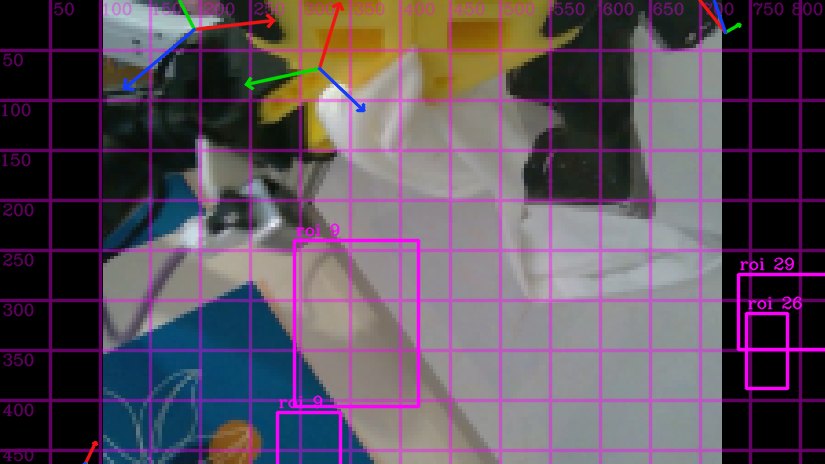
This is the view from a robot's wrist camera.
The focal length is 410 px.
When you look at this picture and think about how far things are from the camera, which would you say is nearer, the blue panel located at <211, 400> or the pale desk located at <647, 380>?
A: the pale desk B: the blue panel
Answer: A
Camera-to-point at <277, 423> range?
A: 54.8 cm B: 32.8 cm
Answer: A
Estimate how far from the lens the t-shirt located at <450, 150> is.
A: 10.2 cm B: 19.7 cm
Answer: A
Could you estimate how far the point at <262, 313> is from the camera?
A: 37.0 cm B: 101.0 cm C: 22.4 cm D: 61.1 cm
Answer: D
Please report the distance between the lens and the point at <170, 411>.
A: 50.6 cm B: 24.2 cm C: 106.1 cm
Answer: A
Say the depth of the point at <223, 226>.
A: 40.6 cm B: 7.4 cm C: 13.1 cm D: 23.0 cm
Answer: D
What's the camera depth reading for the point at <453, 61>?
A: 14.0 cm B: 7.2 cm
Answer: B
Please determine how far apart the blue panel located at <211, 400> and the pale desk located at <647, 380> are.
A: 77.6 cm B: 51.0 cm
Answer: B
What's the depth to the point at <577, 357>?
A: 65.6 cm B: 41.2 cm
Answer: B
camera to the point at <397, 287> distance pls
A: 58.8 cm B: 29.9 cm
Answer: A
